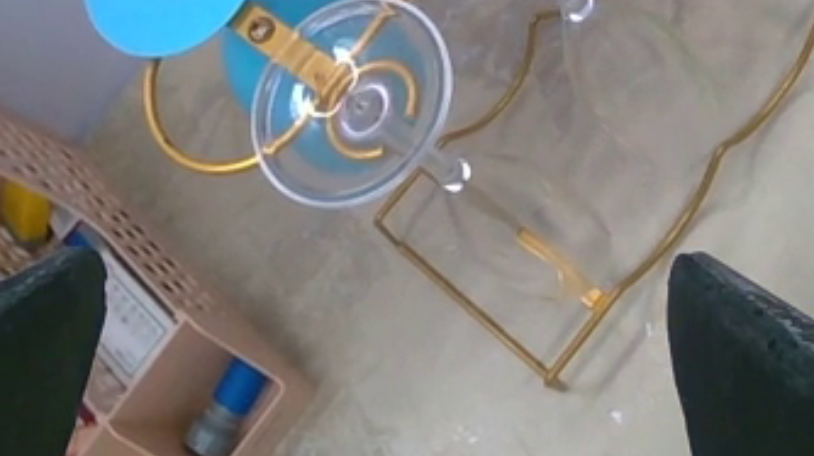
**Question:** how far forward along the tool axis is the golden rack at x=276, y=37 relative to the finger tips
Give it in centimetres.
**Answer:** Still 15.6 cm.

**Question:** Gripper needs to go left or right to reach the golden rack?
**Answer:** Going by the photo, left.

